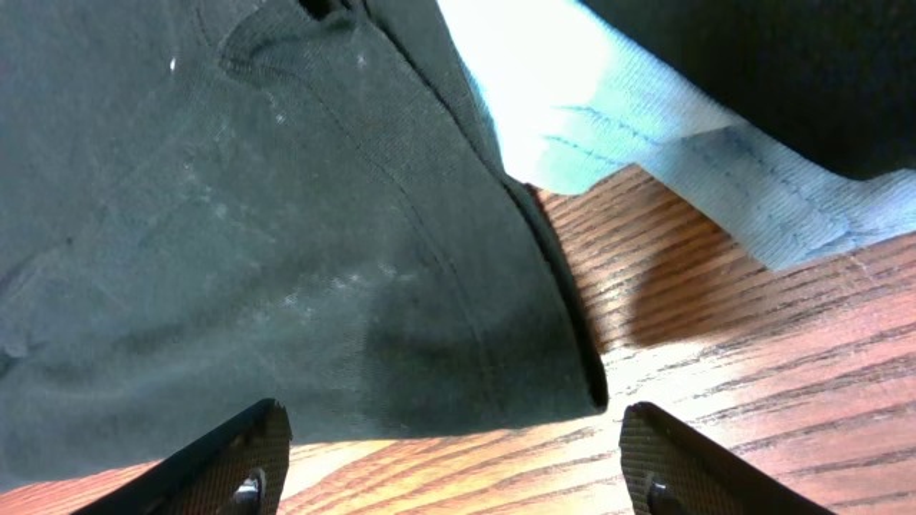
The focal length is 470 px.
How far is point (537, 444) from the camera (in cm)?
13.2
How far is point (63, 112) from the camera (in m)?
0.142
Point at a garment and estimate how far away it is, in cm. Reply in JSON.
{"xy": [593, 108], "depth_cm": 8.3}
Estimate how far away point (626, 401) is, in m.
0.117
